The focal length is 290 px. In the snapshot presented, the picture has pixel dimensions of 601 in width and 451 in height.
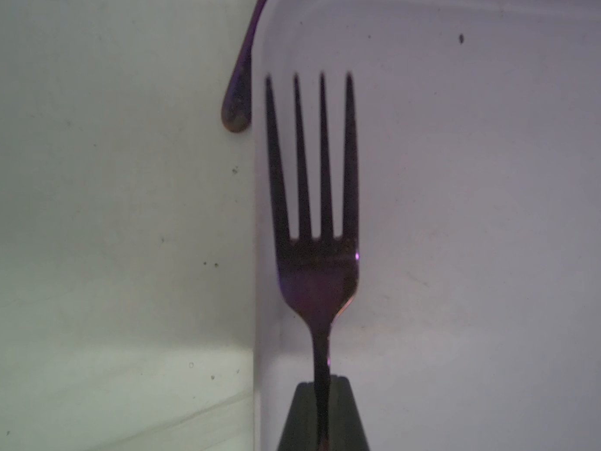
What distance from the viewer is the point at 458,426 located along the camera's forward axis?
0.446 feet

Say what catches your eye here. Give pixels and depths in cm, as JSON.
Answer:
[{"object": "fork", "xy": [315, 255], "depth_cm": 8.5}]

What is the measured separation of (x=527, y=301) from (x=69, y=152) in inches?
7.48

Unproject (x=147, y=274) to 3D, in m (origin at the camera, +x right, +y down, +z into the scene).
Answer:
(-0.060, 0.018, 0.116)

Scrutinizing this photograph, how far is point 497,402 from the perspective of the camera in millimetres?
135

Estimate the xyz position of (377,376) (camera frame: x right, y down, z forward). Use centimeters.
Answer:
(3.4, 6.2, 12.8)

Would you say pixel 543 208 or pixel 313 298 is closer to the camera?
pixel 313 298

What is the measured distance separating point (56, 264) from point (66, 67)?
2.65 inches

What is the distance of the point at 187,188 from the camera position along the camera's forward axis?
11.1 centimetres

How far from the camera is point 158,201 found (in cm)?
11.1

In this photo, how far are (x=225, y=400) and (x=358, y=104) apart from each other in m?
0.127

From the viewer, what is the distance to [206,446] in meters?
0.133

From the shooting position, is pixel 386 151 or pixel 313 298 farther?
pixel 386 151

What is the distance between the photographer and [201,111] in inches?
4.15

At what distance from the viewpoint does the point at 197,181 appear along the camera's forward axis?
0.110 m

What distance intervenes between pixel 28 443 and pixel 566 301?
0.786 ft

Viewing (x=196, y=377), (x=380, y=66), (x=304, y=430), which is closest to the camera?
(x=304, y=430)

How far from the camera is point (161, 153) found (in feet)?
0.353
